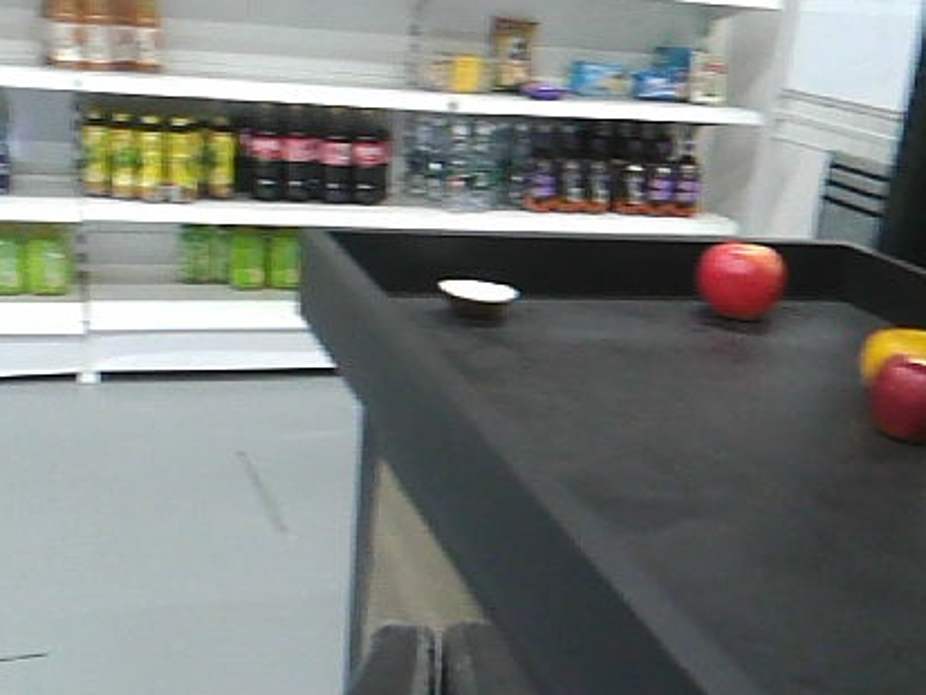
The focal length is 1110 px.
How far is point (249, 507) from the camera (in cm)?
229.0
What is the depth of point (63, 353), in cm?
281.3
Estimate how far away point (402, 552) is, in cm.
118.3
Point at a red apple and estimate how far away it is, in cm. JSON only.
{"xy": [738, 274], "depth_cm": 127.2}
